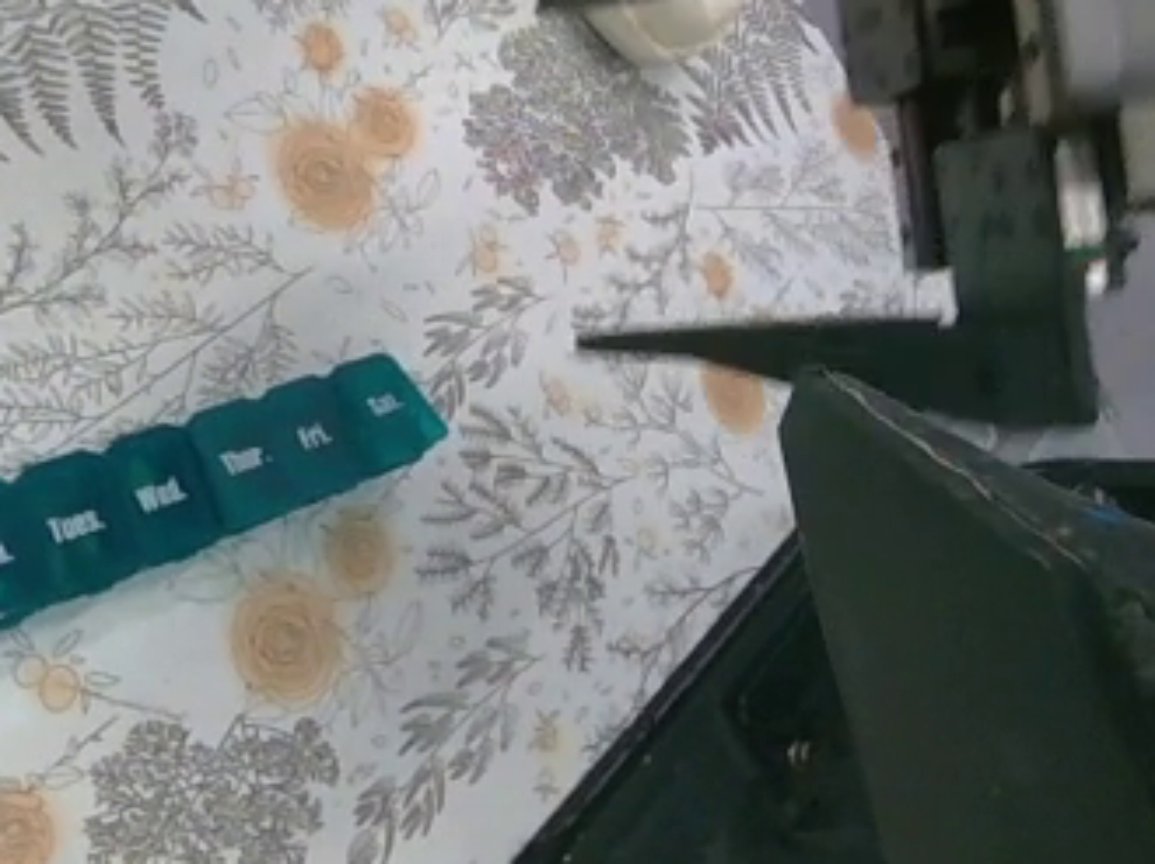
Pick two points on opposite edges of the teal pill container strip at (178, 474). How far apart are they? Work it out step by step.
Physical size ≈ 3.8 cm
Endpoints: (161, 428), (206, 546)
Size in pixels = √((206 − 161)² + (546 − 428)²) = 126 px
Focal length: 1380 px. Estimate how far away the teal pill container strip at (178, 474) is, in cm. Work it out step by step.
Depth = focal length × physical size ÷ size in pixels = 1380 × 3.8 ÷ 126 = 41.6 cm
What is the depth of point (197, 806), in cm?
40.4
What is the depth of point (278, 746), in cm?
42.5
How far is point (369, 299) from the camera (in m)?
0.509
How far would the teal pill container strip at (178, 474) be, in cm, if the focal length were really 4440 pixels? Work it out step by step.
Depth = focal length × physical size ÷ size in pixels = 4440 × 3.8 ÷ 126 = 133.9 cm
